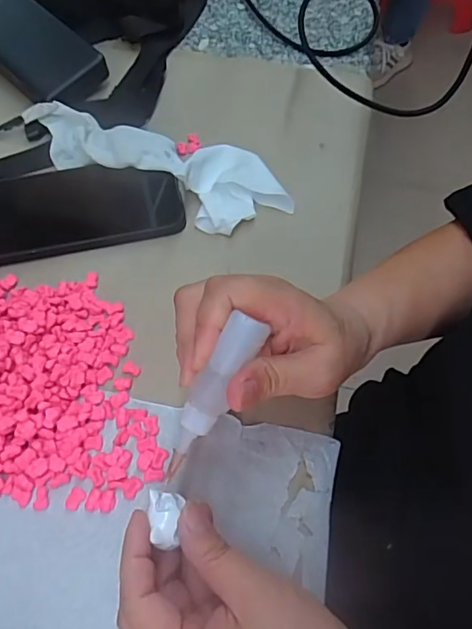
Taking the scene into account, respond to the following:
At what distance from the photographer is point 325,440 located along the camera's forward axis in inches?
12.50

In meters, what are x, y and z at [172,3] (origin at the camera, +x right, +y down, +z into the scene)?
(-0.067, -0.327, 0.518)

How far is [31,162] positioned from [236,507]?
0.32m

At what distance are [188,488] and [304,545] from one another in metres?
0.07

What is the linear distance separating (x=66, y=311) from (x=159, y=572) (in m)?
0.18

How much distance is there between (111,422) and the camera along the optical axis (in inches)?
12.79

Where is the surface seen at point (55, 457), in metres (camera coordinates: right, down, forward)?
(-0.106, 0.082, 0.306)

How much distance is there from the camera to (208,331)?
0.787 ft

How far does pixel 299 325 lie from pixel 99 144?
0.25 m

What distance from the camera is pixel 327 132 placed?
43.6 centimetres

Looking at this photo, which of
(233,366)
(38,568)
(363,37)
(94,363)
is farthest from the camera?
(363,37)

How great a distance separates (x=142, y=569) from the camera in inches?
9.30

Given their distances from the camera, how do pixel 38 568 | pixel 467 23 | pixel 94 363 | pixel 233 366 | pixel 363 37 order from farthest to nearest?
pixel 467 23 → pixel 363 37 → pixel 94 363 → pixel 38 568 → pixel 233 366

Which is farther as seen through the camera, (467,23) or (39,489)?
(467,23)

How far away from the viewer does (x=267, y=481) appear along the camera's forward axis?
304 millimetres

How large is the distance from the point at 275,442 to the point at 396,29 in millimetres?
1524

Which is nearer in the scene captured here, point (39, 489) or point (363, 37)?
point (39, 489)

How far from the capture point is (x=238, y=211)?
0.39 meters

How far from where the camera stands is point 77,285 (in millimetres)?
363

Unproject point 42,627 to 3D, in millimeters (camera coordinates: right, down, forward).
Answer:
(-99, 158, 271)

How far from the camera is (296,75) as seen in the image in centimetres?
47.3

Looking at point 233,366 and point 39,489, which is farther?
point 39,489

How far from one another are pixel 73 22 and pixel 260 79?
19.5 cm
